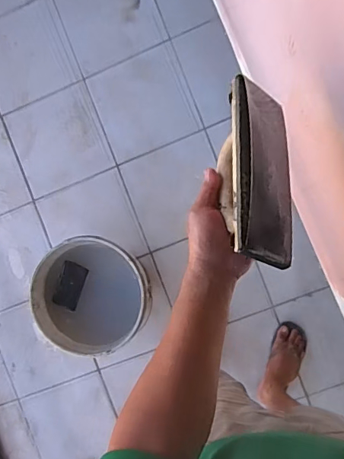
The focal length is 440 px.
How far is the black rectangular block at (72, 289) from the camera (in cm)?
122.0
